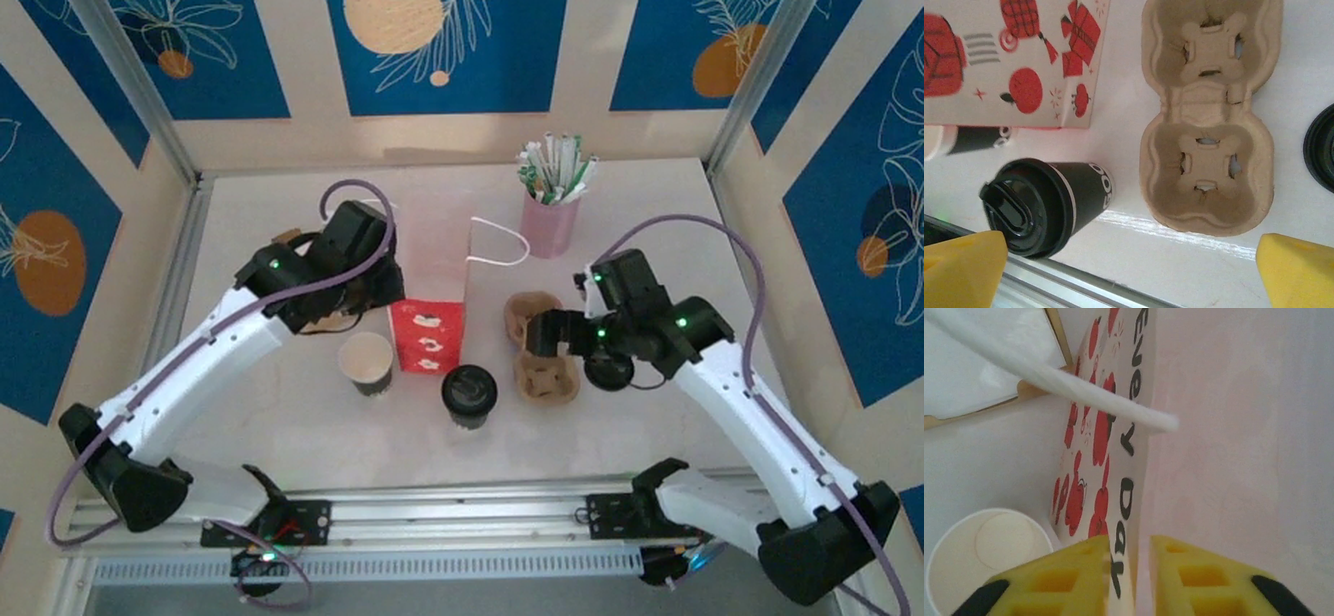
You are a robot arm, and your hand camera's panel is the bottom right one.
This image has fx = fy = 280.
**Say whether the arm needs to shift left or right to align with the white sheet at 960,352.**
Left.

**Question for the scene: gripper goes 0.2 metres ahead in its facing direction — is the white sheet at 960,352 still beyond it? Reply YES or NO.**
YES.

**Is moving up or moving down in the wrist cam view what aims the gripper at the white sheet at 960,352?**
Up.

